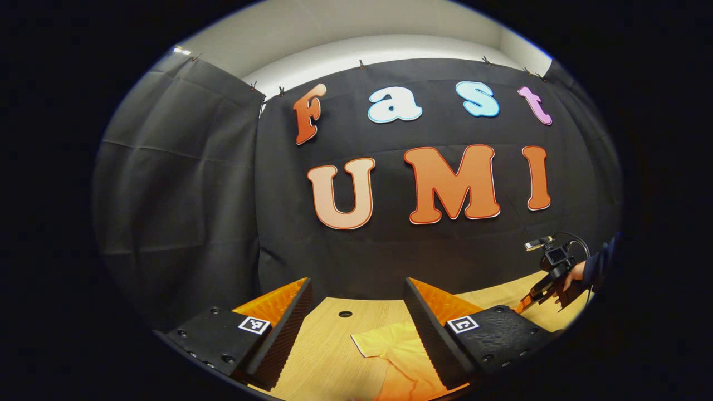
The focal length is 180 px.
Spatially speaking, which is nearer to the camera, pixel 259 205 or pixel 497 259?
pixel 497 259

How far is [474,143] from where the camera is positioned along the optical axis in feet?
1.895

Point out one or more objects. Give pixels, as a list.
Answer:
- shirt [389,346]

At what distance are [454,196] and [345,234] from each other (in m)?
0.487

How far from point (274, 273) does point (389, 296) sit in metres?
0.591

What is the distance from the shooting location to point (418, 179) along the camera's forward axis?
0.657 metres

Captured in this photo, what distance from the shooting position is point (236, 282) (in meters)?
0.629

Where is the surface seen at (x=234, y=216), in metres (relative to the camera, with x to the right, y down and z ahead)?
(-0.602, 0.074, 0.735)

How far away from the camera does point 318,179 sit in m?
0.811

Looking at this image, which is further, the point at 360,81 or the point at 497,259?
the point at 360,81

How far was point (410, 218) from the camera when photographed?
2.207 ft

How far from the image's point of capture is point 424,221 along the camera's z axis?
0.651m

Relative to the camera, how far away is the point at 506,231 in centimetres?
53.5

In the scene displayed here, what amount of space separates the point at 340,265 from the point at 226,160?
2.747 ft

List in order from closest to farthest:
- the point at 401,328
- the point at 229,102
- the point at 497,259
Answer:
the point at 401,328, the point at 497,259, the point at 229,102

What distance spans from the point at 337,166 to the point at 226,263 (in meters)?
0.736

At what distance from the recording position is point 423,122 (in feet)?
2.139

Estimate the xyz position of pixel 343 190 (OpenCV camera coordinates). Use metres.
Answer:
(-0.056, -0.067, 0.771)
